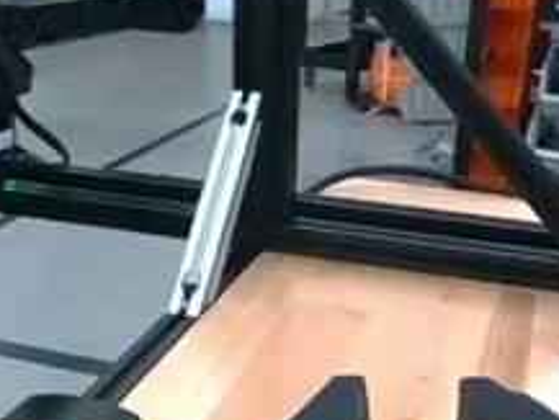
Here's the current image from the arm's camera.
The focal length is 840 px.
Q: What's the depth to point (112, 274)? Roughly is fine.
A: 265 centimeters
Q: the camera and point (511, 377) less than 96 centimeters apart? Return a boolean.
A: True
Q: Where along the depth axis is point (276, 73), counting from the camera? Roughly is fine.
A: 53 centimeters
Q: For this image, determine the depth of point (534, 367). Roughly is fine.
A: 42 centimeters
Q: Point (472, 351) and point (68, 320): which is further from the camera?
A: Point (68, 320)
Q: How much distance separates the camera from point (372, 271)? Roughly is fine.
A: 54 centimeters
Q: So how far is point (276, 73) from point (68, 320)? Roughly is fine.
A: 194 centimeters
